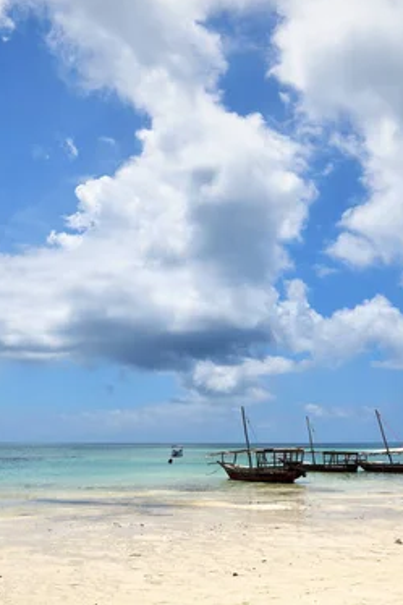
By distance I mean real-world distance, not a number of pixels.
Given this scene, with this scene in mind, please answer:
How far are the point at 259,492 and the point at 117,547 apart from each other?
91.0 feet

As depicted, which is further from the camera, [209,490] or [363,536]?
[209,490]

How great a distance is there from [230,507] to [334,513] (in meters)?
6.23

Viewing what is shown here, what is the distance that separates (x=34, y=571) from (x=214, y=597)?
566 centimetres

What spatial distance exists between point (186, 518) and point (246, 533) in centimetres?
607

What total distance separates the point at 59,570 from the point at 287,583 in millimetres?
5944

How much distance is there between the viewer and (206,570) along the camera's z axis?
1629 centimetres

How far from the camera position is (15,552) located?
20053 mm

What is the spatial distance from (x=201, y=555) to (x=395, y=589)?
21.9 ft

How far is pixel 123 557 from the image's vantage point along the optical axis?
18766 millimetres

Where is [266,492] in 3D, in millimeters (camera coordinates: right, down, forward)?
(4506, 13150, 47008)

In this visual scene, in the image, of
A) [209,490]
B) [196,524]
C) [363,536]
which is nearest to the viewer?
[363,536]

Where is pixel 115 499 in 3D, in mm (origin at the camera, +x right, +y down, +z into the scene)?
(-4993, 11674, 41016)

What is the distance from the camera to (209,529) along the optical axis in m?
24.8

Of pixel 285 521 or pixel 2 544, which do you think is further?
pixel 285 521

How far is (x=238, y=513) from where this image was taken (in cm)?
3154

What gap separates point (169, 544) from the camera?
69.2 ft

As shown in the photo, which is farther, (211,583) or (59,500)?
(59,500)

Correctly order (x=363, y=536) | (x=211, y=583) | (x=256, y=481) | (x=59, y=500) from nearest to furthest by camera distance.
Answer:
(x=211, y=583) → (x=363, y=536) → (x=59, y=500) → (x=256, y=481)

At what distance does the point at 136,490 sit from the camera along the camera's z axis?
159 ft

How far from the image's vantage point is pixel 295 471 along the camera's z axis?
57.3 m

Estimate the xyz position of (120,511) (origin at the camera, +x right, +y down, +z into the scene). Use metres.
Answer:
(-3.76, 9.94, 32.81)

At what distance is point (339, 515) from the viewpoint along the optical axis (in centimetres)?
3011
